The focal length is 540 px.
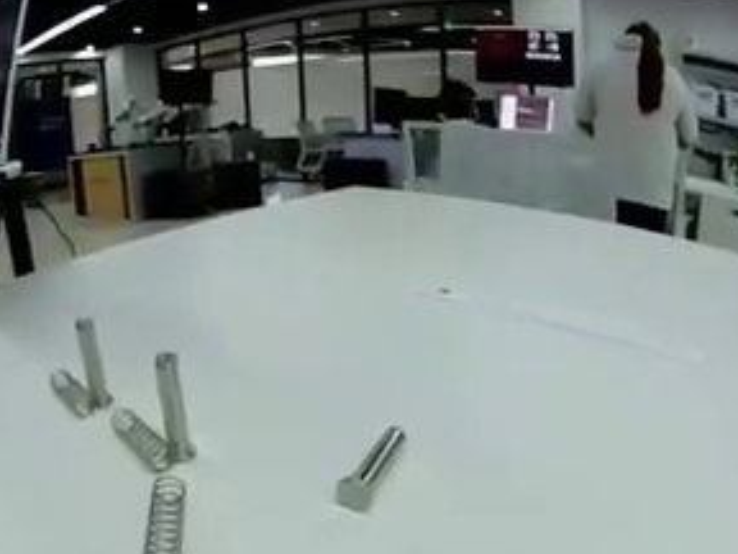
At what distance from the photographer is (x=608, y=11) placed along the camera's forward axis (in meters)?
4.843

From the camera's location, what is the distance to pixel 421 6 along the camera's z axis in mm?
5793

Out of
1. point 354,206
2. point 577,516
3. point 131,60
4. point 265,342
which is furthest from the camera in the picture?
point 131,60

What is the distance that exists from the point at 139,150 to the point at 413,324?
514.7cm

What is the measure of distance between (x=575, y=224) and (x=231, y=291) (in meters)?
0.667

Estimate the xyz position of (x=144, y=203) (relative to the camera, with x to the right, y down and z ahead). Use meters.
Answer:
(-2.140, -0.766, 4.949)

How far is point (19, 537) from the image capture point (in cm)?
19.0

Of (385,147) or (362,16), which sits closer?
(385,147)

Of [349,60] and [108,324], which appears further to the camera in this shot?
[349,60]

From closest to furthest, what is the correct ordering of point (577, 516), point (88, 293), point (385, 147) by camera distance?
point (577, 516) → point (88, 293) → point (385, 147)

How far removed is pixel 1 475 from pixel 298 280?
368mm

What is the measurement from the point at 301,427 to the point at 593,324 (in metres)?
0.303

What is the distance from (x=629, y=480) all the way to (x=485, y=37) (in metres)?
3.513

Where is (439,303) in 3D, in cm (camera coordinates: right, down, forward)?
(6.6, 2.4, 50.4)

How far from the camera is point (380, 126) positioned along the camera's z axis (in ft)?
18.713

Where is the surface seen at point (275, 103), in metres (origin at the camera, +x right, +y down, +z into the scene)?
(-1.042, -2.109, 6.267)

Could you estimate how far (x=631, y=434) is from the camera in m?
0.298

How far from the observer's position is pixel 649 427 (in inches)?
12.09

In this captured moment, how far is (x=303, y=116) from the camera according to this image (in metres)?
6.324

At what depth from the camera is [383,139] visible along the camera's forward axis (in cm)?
500.8

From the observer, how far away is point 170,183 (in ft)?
16.608

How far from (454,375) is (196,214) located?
5.177m

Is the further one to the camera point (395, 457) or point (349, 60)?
point (349, 60)
